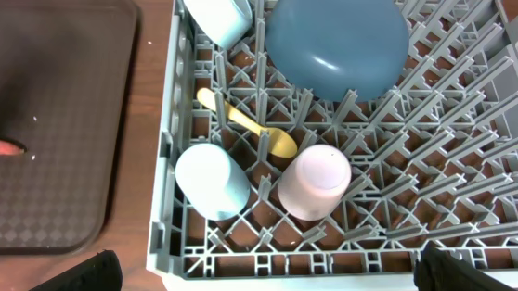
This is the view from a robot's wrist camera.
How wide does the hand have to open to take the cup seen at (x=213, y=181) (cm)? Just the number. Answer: 5.9
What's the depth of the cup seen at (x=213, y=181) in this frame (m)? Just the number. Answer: 0.294
